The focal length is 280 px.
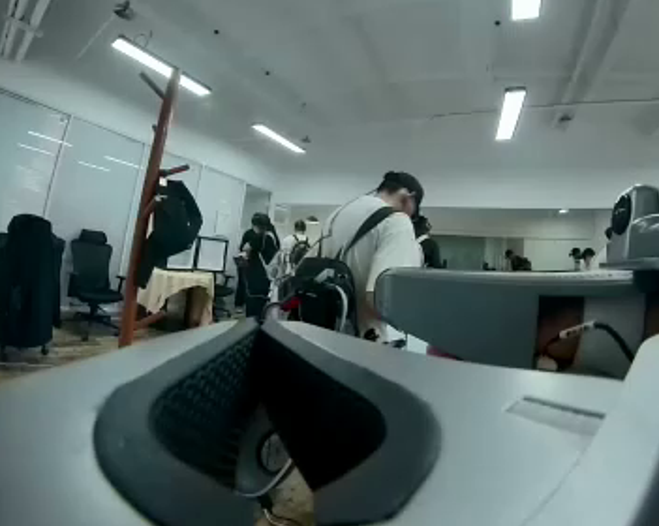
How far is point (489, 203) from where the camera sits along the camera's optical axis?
4201 mm

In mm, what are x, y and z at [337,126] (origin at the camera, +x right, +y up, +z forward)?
(220, 2505, 4928)

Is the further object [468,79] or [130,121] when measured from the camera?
[468,79]

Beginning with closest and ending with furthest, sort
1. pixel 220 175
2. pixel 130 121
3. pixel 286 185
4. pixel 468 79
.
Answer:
pixel 130 121, pixel 468 79, pixel 220 175, pixel 286 185

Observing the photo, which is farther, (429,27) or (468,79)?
(468,79)

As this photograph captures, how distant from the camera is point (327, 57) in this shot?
295.8cm

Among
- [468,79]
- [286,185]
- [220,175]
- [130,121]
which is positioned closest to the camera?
[130,121]

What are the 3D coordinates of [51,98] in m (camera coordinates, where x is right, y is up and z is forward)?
(-2.926, 1.605, 1.736)

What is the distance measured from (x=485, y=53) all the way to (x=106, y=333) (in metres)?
5.185

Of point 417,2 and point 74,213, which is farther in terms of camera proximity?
point 74,213

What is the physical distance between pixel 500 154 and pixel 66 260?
6.039m

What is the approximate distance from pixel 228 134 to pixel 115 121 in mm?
1936

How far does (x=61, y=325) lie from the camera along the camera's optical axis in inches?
83.40

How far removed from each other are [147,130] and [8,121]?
5.667 feet

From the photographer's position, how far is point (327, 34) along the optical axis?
2541mm

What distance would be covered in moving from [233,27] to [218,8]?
12.87 inches

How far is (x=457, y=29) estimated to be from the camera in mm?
2326

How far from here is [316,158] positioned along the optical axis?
5.098 m

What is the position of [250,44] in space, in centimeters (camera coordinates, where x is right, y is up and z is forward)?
(-86.6, 264.9, 268.0)

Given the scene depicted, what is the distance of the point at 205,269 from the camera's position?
330.2 centimetres

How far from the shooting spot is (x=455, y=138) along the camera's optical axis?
4248 millimetres

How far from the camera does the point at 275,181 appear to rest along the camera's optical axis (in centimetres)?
543.2

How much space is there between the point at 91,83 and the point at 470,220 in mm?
5716
